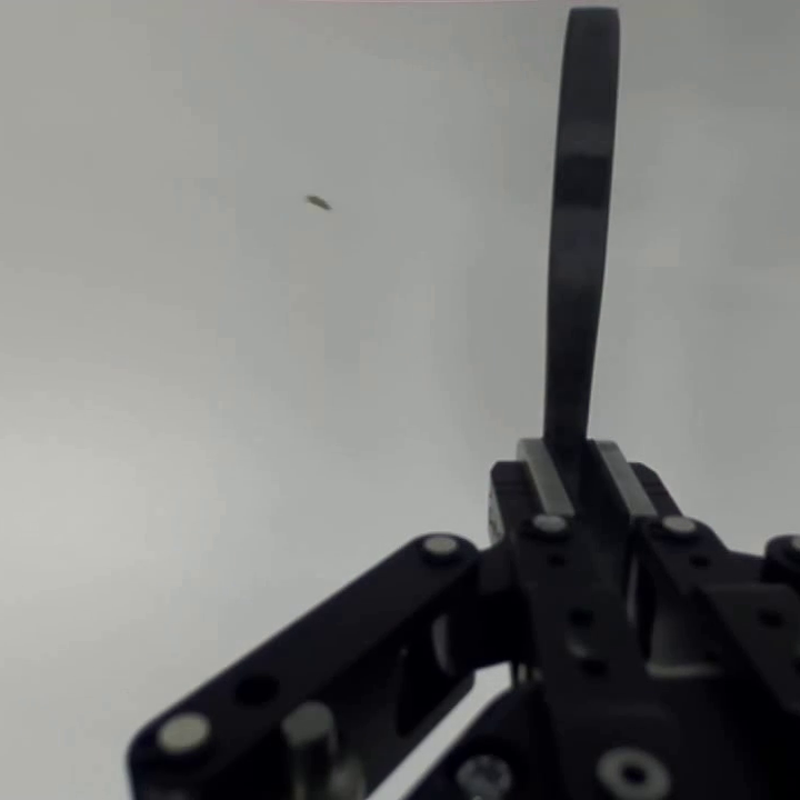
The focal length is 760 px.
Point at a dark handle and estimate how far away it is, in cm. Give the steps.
Location: (582, 223)
Edge pixels: (550, 235), (606, 239)
Apparent span = √((606 − 550)² + (239 − 235)²) = 56 px
True span ≈ 1.1 cm
Depth = focal length × true span ÷ apparent span = 760 × 1.1 ÷ 56 = 14.9 cm
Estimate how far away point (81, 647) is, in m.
0.309
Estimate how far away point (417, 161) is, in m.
0.218
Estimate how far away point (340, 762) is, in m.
0.091
